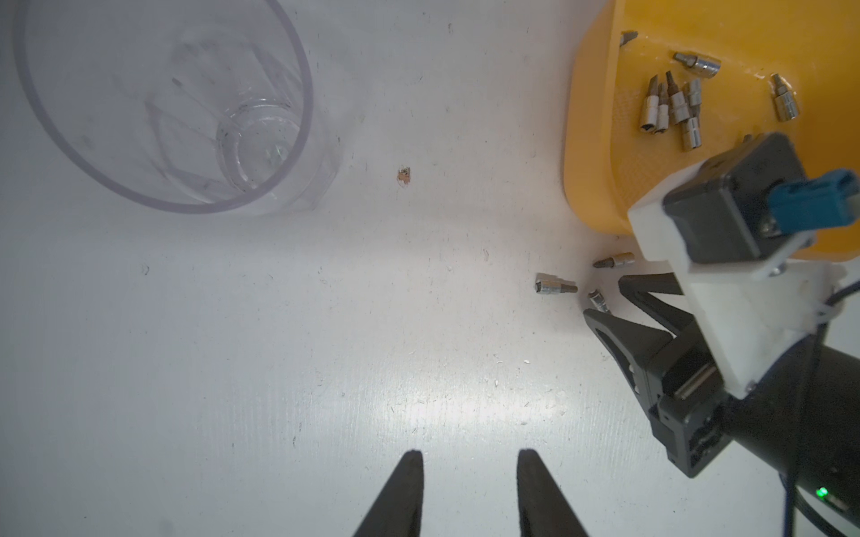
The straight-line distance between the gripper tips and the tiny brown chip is 0.16m.
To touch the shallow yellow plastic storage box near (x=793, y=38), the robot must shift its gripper 0.25m right, 0.14m up and 0.21m forward.
